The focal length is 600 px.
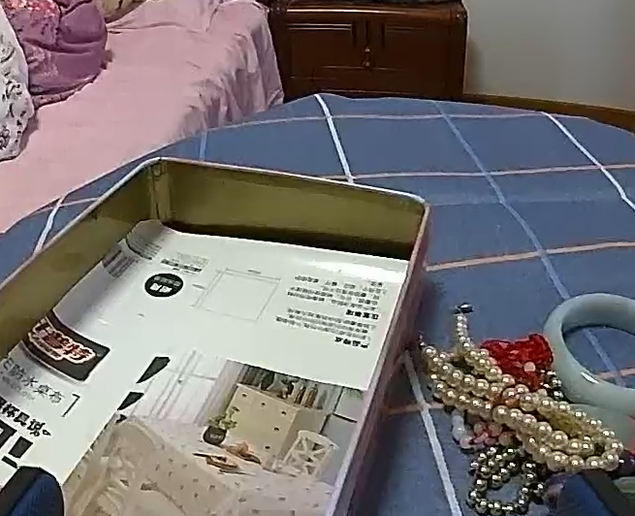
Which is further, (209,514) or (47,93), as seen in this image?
(47,93)

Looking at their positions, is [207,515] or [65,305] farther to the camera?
[65,305]

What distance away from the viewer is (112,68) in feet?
3.768

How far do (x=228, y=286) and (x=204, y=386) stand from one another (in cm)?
6.6

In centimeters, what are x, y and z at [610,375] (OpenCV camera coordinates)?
(13.1, 5.1, 24.1)

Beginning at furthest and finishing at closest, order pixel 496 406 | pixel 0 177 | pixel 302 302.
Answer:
pixel 0 177
pixel 302 302
pixel 496 406

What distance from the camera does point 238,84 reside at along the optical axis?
3.988 feet

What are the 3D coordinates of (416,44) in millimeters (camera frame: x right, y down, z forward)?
(270, -588, 1554)

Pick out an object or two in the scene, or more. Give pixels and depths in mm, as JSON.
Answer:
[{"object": "open pink tin box", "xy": [206, 370], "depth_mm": 243}, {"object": "blue checked tablecloth", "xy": [593, 233], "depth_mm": 329}]

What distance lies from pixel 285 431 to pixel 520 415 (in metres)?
0.087

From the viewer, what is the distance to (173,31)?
4.414 feet

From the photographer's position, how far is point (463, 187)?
36.7 cm

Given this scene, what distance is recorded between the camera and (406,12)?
1521mm

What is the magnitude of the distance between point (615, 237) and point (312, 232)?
0.595 ft

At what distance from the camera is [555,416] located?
0.653 feet

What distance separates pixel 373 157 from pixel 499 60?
1.776 metres

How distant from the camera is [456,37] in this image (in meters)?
1.525

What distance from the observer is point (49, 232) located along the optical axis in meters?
0.323
